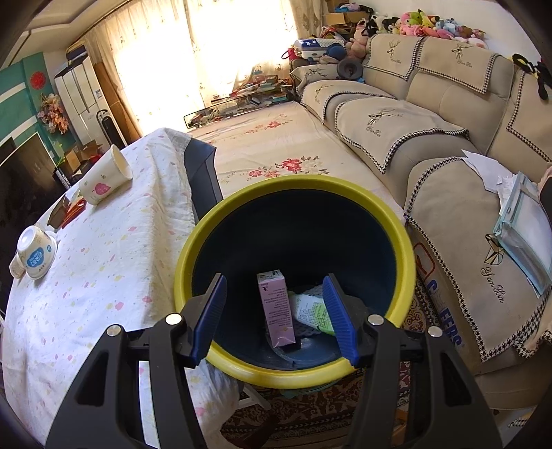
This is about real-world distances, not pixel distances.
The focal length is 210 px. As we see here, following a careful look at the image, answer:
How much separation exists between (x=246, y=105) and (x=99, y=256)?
92.79 inches

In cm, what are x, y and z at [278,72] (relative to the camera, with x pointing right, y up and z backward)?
(5.2, 189.1, -212.0)

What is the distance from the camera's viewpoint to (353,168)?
1.019 metres

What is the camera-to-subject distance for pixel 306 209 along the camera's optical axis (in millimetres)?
272

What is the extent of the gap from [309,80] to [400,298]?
193.8 centimetres

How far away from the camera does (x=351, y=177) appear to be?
970 mm

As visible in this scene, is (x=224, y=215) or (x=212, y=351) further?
(x=224, y=215)

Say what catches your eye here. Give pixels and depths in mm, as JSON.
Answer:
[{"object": "patterned rug", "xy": [311, 407], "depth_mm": 521}, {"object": "pink carton", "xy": [277, 310], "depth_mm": 301}, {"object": "yellow-rimmed bin", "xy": [293, 374], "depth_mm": 118}, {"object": "green packet", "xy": [312, 312], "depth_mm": 300}]

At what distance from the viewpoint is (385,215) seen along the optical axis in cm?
19.3

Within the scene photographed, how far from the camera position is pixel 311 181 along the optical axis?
25.2 cm

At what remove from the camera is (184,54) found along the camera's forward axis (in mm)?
1735

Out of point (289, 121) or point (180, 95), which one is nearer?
point (289, 121)

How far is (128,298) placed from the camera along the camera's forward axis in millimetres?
133

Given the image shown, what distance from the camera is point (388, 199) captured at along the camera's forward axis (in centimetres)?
82.2

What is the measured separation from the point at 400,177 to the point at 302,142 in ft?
2.543

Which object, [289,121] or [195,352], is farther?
[289,121]

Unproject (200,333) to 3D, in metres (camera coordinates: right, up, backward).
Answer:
(-0.029, -0.042, -0.071)

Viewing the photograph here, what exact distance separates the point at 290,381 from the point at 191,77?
2875 mm
